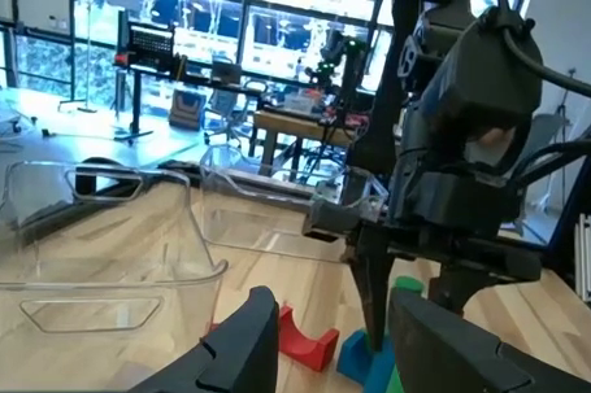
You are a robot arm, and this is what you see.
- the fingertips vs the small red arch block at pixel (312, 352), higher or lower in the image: higher
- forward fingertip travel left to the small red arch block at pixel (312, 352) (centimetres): 19.9
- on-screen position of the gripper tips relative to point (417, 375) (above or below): above
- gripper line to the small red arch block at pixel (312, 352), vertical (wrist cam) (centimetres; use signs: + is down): +15.3
